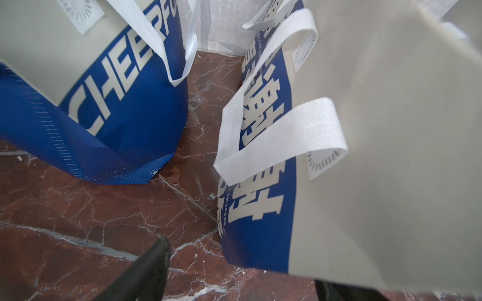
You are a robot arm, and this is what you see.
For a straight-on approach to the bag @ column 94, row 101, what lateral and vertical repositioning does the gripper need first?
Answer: left by 10.6 cm, then up by 6.2 cm
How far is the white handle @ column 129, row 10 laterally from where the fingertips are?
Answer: left by 7.3 cm
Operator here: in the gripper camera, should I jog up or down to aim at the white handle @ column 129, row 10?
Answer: up
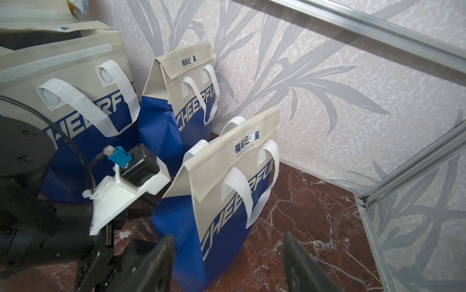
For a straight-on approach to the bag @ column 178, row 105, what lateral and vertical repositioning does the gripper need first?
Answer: left by 9.4 cm, then up by 1.5 cm
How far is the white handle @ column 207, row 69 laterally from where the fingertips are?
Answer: left by 4.9 cm
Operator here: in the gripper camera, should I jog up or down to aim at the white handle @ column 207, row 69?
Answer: up
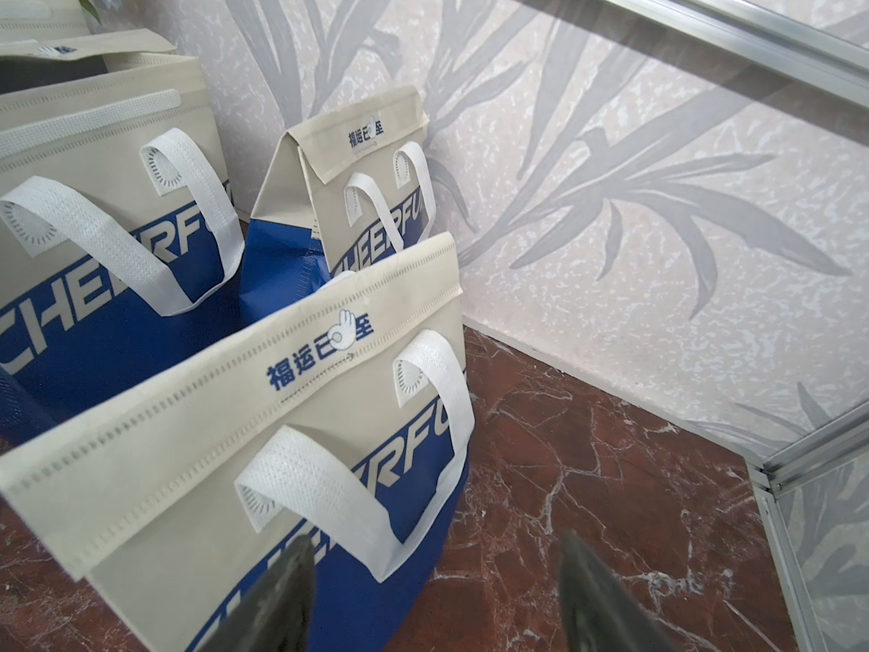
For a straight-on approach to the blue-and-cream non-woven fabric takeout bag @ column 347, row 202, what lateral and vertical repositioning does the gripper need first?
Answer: left by 7.0 cm, then up by 4.1 cm
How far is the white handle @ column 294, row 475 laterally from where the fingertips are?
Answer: left by 5.6 cm
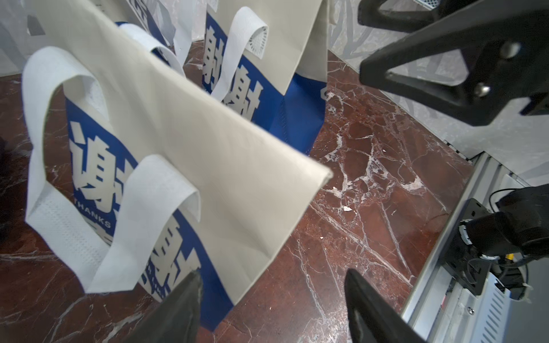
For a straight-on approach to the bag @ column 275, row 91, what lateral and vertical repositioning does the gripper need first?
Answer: right by 0.2 cm, then up by 6.9 cm
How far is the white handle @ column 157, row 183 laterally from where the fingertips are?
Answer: left by 6.0 cm
